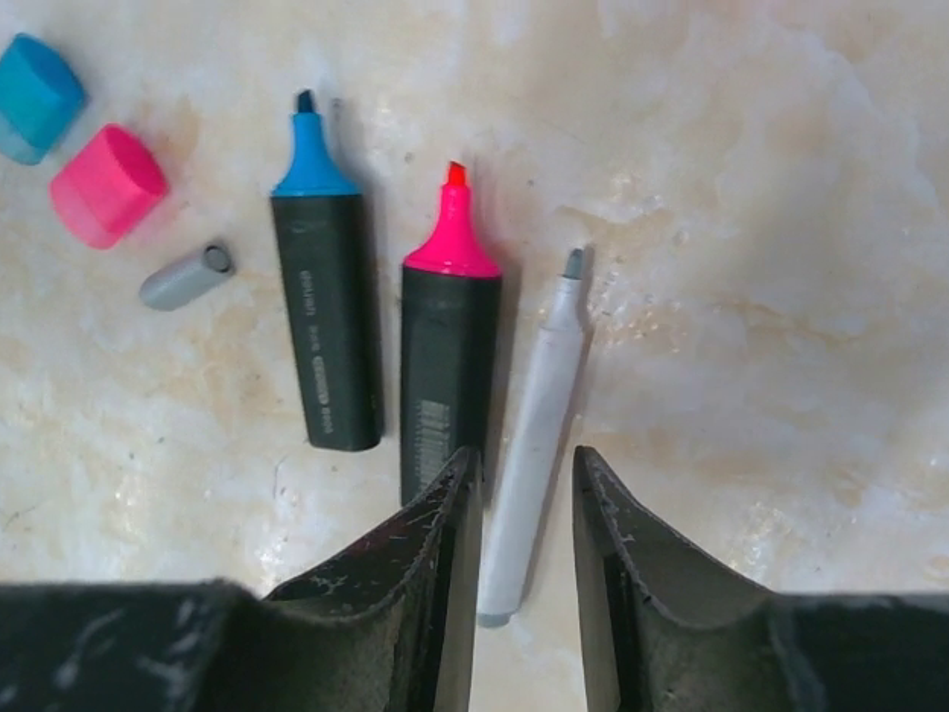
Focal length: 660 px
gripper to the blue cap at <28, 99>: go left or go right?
left

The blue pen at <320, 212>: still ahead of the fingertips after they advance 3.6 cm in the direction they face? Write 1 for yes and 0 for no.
1

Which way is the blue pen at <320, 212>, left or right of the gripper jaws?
left

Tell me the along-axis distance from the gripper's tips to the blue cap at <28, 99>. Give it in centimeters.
11.2 cm

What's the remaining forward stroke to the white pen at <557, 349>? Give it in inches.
1.2 in

